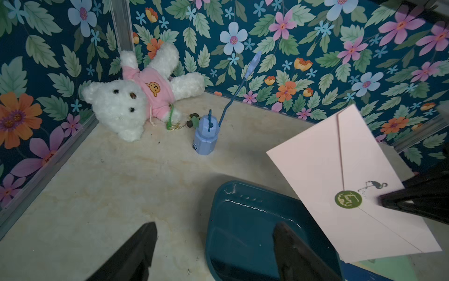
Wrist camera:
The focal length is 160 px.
Question: right or left: where does the shallow dark teal plastic tray located at (x=248, y=209) have to go to get to the pale pink paper envelope located at (x=370, y=231)?
Options: right | left
Answer: right

Question: Quick check: if the gripper pushes 370 mm straight ahead, do the fingertips go beyond the shallow dark teal plastic tray located at (x=248, y=209)?
Options: No | Yes
Answer: Yes

Question: From the camera's point of view, does the shallow dark teal plastic tray located at (x=248, y=209) need to move closer or farther to get to the pale pink paper envelope located at (x=370, y=231)?
Options: closer | farther
Answer: closer

